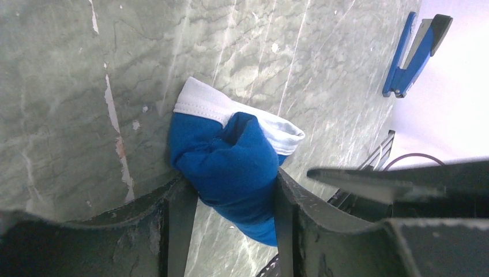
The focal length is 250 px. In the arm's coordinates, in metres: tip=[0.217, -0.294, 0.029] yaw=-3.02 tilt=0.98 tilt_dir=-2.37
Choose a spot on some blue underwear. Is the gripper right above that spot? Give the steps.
Blue underwear: at (225, 153)
Where the gripper would land: (211, 159)
Offset right in the picture ≈ -0.026 m (as if seen from straight overhead; perspective puts the point's pixel right of the landing spot)
Offset up in the picture ≈ 0.024 m
Picture right, in the arm's axes = (cos(yaw), sin(yaw)) = (cos(-3.02), sin(-3.02)) = (-0.993, -0.121)
Picture up, in the arm's axes = (-sin(yaw), cos(yaw)) = (0.121, -0.993)
Move = offset right × picture right + offset up × picture up = -0.026 × (-0.993, -0.121) + 0.024 × (0.121, -0.993) = (0.029, -0.021) m
Target = tip + move = (0.217, -0.294) + (0.029, -0.021) = (0.246, -0.315) m
Distance to move = √(0.029² + (-0.021)²) = 0.036 m
Lined up (within 0.02 m)? 0.036 ≥ 0.02, so no
